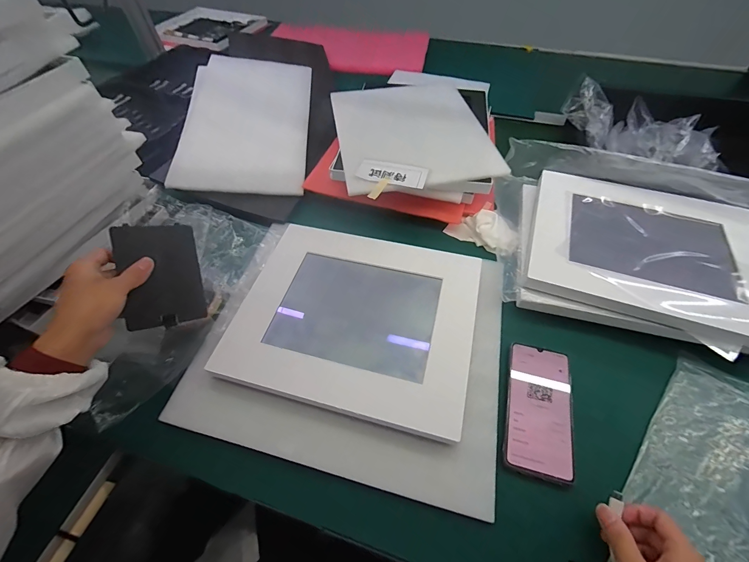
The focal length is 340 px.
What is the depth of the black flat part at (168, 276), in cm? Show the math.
Opposite edges: (157, 225), (156, 327)
Physical span across the view: about 12.2 cm
Apparent span = sqrt((157 - 156)^2 + (327 - 225)^2) = 102 px
Distance = focal length * physical span / apparent span = 340 * 12.2 / 102 = 40.7 cm
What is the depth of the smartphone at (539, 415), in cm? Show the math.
Opposite edges: (539, 349), (539, 478)
Physical span across the view: about 14.9 cm
Apparent span = 478 - 349 = 129 px
Distance = focal length * physical span / apparent span = 340 * 14.9 / 129 = 39.3 cm
